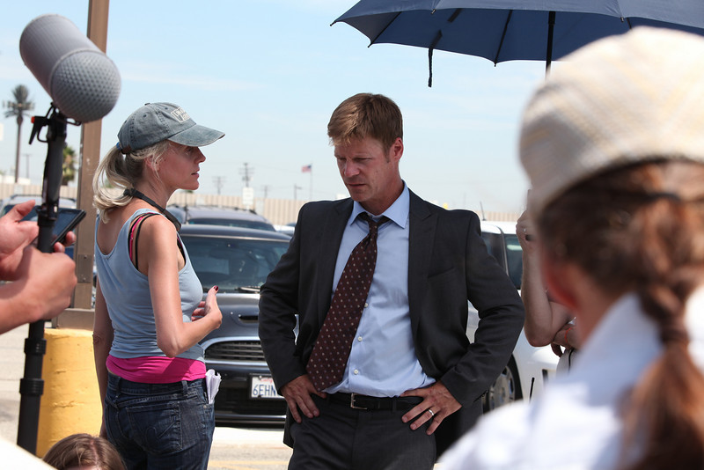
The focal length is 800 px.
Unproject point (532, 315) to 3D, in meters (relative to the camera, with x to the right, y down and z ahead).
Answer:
(0.78, 0.35, 3.48)

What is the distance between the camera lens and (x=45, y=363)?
5660 mm

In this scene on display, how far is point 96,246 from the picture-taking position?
3336 mm

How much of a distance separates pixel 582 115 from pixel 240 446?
626cm

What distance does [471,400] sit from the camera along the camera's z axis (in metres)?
3.24

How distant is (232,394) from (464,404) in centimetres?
417

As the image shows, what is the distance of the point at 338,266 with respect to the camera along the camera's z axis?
11.1 feet

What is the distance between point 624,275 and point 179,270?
257 cm

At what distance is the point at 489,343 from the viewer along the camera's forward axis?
10.9 ft

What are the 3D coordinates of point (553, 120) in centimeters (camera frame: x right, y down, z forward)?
(23, -13, 91)

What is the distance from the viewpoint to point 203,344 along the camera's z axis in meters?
7.03

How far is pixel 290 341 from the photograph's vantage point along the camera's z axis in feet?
11.6

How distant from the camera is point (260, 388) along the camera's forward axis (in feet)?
22.9

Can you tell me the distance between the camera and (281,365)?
341 cm

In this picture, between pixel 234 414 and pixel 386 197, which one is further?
pixel 234 414

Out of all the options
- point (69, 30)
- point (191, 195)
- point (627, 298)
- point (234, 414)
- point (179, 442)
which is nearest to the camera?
point (627, 298)

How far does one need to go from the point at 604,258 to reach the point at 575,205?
7 centimetres

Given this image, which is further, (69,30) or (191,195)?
(191,195)

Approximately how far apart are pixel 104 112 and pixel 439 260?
1931 millimetres

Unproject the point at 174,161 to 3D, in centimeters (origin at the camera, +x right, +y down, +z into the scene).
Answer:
(-74, -31, 336)

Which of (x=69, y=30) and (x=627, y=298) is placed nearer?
(x=627, y=298)

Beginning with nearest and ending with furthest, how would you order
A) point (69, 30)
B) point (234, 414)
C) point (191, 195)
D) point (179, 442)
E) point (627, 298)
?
point (627, 298), point (69, 30), point (179, 442), point (234, 414), point (191, 195)

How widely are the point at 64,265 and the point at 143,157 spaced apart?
1752 mm
